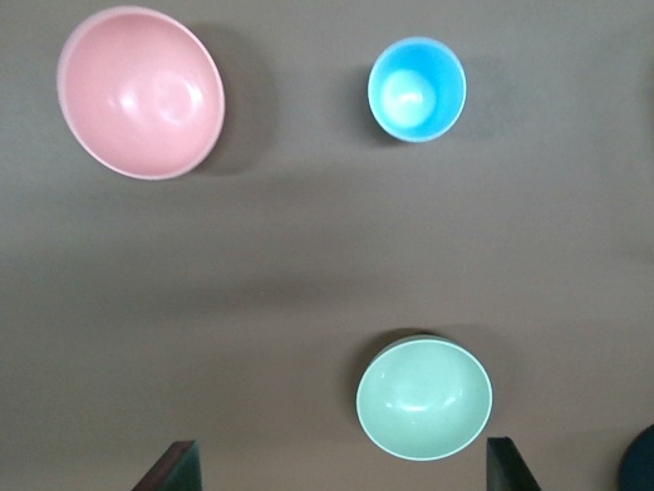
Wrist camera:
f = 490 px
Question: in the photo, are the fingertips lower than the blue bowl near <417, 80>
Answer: yes

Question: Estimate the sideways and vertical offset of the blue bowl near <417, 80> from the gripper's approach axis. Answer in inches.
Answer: 2.0 inches to the right / 7.8 inches up

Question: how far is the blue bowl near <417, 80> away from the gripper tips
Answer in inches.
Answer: ~14.5 inches

